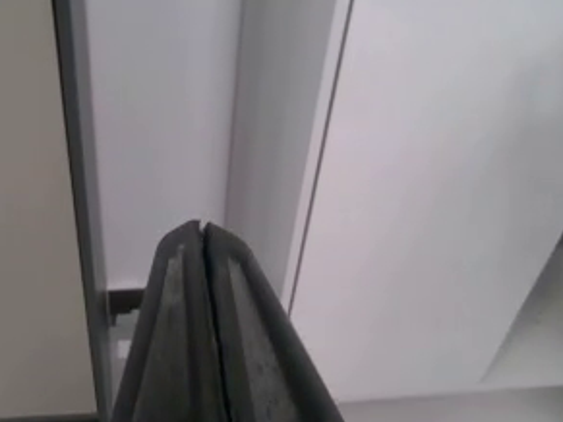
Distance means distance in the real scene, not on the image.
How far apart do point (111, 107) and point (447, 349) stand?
0.477 metres

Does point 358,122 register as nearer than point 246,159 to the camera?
Yes

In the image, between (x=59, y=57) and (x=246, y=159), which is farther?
(x=246, y=159)

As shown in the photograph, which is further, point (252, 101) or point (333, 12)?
point (252, 101)

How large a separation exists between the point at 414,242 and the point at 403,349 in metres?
0.157

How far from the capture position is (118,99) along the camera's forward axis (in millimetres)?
756

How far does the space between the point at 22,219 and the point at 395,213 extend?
32.1cm

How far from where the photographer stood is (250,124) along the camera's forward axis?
2.335 ft

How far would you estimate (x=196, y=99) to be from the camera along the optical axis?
0.783 metres

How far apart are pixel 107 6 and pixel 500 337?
1.829 ft

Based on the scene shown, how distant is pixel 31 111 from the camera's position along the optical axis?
44.3cm

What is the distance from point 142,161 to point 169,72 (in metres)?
0.127

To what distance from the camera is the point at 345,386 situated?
2.405 feet

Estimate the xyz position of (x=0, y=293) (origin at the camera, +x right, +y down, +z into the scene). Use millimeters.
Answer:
(-254, 74, 537)

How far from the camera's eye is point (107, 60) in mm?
724

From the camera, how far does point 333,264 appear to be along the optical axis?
606 millimetres

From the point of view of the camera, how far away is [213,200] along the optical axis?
2.893ft

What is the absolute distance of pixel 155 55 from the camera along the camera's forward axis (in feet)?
2.412

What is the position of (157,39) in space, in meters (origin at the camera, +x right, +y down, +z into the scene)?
(-0.142, -0.194, 0.725)

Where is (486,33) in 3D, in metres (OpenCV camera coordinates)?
(0.139, -0.122, 0.493)

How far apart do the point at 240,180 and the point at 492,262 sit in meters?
0.288
